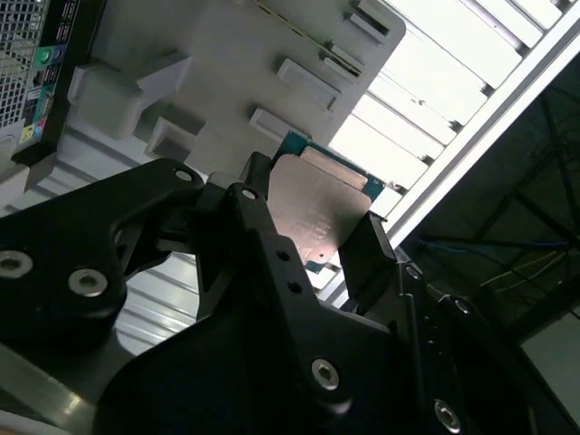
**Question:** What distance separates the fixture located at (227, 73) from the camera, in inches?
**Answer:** 12.1 inches

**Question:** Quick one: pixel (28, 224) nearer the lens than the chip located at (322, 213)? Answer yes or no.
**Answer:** yes

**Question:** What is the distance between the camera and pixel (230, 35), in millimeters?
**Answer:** 292 millimeters

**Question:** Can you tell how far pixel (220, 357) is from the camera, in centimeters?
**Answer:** 6.5 centimeters

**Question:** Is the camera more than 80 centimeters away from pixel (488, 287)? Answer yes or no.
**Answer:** yes

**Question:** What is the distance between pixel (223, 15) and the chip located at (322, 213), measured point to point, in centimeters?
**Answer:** 22.2 centimeters

